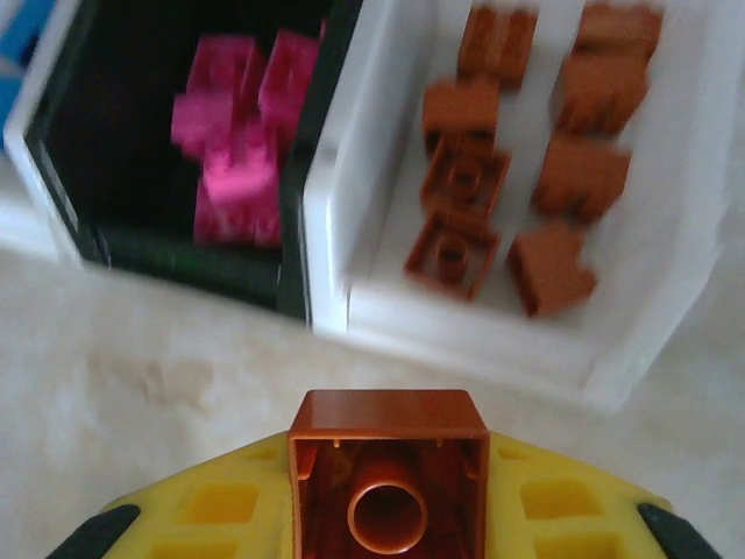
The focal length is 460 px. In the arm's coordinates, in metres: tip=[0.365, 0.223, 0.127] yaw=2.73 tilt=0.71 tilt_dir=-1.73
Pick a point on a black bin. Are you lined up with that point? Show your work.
Black bin: pixel (122, 186)
Going straight down, the gripper lands at: (375, 457)
Offset right in the picture: about -0.137 m
Offset up in the picture: about 0.107 m
Picture right, in the arm's axes = (cos(yaw), sin(yaw)) = (cos(2.73), sin(2.73)) = (-0.916, 0.400)
Picture up, in the arm's axes = (-sin(yaw), cos(yaw)) = (-0.400, -0.916)
Move = offset right * picture right + offset up * picture up = -0.137 * (-0.916, 0.400) + 0.107 * (-0.400, -0.916) = (0.083, -0.153) m
Target = tip + move = (0.365, 0.223) + (0.083, -0.153) = (0.448, 0.070) m
Distance to move = sqrt(0.083^2 + (-0.153)^2) = 0.174 m
Lined up (within 0.02 m)? 0.174 >= 0.02, so no
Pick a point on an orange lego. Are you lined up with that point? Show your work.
Orange lego: pixel (552, 280)
Going straight down, the gripper lands at: (375, 457)
Offset right in the picture: about 0.052 m
Offset up in the picture: about 0.054 m
Picture right, in the arm's axes = (cos(yaw), sin(yaw)) = (cos(2.73), sin(2.73)) = (-0.916, 0.400)
Picture up, in the arm's axes = (-sin(yaw), cos(yaw)) = (-0.400, -0.916)
Move = offset right * picture right + offset up * picture up = 0.052 * (-0.916, 0.400) + 0.054 * (-0.400, -0.916) = (-0.069, -0.029) m
Target = tip + move = (0.365, 0.223) + (-0.069, -0.029) = (0.296, 0.194) m
Distance to move = sqrt((-0.069)^2 + (-0.029)^2) = 0.075 m
Lined up (within 0.02 m)? 0.075 >= 0.02, so no
